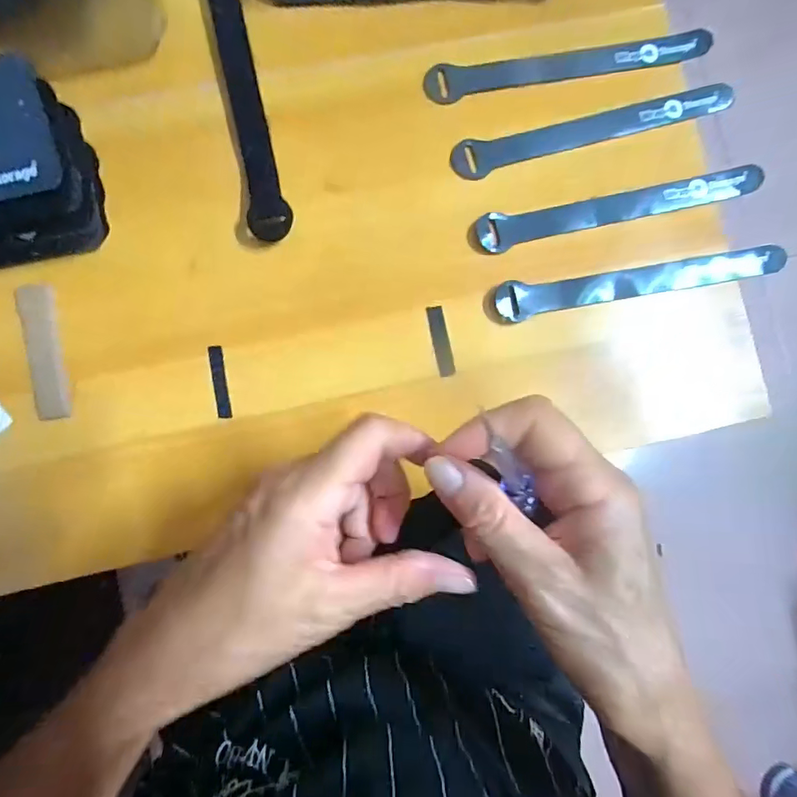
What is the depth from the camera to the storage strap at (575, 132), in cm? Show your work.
Edges: (450, 165), (732, 101)
Actual span parallel to the image plane ~ 20.1 cm
Span in pixels = sqrt((732 - 450)**2 + (165 - 101)**2) = 289 px
Focal length ~ 480 px
Distance from the camera = focal length * actual span / span in pixels = 480 * 20.1 / 289 = 33.4 cm
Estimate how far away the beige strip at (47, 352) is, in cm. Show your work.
Edges: (31, 284), (55, 420)
Actual span parallel to the image plane ~ 8.9 cm
Span in pixels = sqrt((55 - 31)**2 + (420 - 284)**2) = 138 px
Distance from the camera = focal length * actual span / span in pixels = 480 * 8.9 / 138 = 31.0 cm
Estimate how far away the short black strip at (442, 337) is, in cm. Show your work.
Edges: (432, 306), (449, 377)
Actual span parallel to the image plane ~ 4.8 cm
Span in pixels = sqrt((449 - 432)**2 + (377 - 306)**2) = 73 px
Distance from the camera = focal length * actual span / span in pixels = 480 * 4.8 / 73 = 31.6 cm
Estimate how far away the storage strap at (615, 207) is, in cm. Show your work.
Edges: (470, 239), (762, 184)
Actual span parallel to the image plane ~ 20.2 cm
Span in pixels = sqrt((762 - 470)**2 + (239 - 184)**2) = 297 px
Distance from the camera = focal length * actual span / span in pixels = 480 * 20.2 / 297 = 32.6 cm
